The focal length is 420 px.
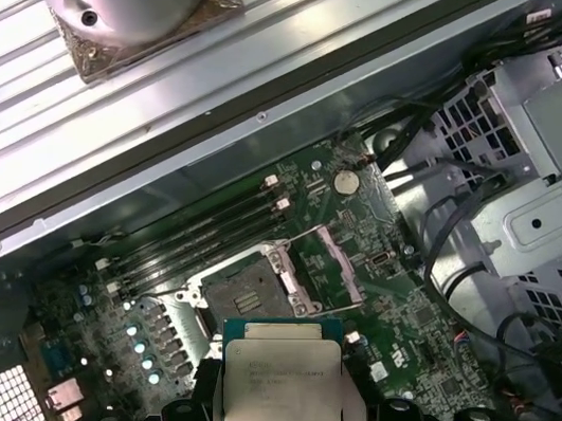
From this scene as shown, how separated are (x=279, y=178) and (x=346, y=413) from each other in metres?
0.223

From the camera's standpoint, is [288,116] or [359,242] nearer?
[288,116]

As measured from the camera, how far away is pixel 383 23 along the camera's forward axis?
37.5 cm

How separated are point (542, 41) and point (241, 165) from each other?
201 mm

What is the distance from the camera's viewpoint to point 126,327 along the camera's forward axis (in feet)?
1.076

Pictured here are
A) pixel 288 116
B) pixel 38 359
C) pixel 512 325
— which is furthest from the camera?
pixel 512 325

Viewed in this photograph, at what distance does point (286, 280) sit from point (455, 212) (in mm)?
133

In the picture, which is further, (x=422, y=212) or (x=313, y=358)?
(x=422, y=212)

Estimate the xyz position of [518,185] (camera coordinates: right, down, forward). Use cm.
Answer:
(15.0, -1.6, 27.4)

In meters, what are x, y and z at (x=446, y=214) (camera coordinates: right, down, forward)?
(0.138, 0.003, 0.360)

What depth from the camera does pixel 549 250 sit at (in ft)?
0.868

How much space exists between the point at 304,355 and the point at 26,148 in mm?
330

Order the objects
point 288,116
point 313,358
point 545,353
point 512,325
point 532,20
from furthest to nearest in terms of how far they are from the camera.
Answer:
point 512,325 > point 545,353 > point 532,20 > point 288,116 > point 313,358

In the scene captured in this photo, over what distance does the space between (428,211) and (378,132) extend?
0.258 feet

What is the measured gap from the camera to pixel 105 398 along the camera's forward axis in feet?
1.055

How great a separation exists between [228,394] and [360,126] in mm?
267

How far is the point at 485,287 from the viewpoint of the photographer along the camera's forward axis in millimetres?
356

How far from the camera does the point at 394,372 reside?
0.334m

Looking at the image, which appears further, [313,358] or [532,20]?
[532,20]

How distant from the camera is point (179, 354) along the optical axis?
0.323m

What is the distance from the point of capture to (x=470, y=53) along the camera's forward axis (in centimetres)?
29.6

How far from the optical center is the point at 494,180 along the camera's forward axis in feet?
0.945

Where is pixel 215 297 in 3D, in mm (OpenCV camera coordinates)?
(-52, 69, 331)
